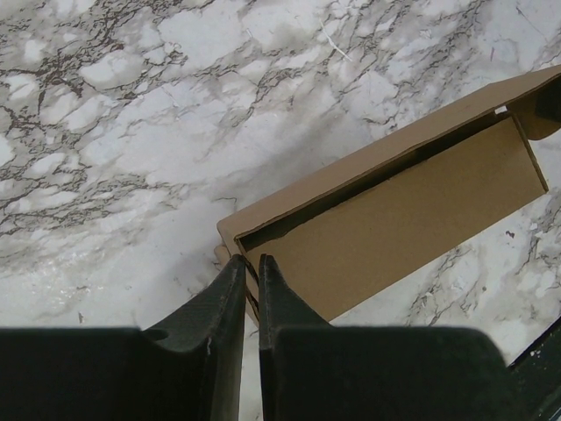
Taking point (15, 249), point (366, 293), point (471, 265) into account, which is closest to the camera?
point (366, 293)

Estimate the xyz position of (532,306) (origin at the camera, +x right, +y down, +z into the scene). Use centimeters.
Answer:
(22.1, 8.4, 33.4)

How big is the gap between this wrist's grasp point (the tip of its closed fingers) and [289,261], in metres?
0.035

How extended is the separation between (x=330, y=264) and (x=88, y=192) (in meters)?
0.164

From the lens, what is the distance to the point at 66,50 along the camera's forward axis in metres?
0.241

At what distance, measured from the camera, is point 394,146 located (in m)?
0.187

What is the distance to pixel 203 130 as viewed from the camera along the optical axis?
263mm

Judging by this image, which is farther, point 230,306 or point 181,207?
point 181,207

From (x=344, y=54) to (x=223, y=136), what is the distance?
0.114 m

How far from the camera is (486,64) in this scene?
0.326 meters

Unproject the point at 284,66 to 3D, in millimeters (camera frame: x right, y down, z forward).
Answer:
(3, -106, 279)

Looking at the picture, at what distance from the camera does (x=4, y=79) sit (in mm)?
231

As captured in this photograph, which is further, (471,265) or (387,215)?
(471,265)

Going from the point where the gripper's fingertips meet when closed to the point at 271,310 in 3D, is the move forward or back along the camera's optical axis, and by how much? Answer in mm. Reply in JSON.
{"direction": "back", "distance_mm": 59}

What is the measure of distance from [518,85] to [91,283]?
0.885 ft

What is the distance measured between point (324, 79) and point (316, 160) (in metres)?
0.062

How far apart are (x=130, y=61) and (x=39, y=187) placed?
101mm

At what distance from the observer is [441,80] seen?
12.37 inches

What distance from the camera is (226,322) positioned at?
0.083m

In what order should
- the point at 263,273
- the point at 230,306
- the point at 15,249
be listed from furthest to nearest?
1. the point at 15,249
2. the point at 263,273
3. the point at 230,306

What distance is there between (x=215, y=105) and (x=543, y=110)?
194mm

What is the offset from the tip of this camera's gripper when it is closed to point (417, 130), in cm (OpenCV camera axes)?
(8.1, -6.1, 4.7)

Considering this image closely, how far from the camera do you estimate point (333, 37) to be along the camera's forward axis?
290 mm

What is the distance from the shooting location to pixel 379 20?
30.0cm

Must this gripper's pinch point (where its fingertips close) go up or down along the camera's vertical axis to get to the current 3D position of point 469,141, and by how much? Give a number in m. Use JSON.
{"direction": "up", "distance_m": 0.057}

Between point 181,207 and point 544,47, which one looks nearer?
point 181,207

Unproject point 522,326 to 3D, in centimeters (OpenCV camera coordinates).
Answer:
(21.1, 10.1, 33.1)
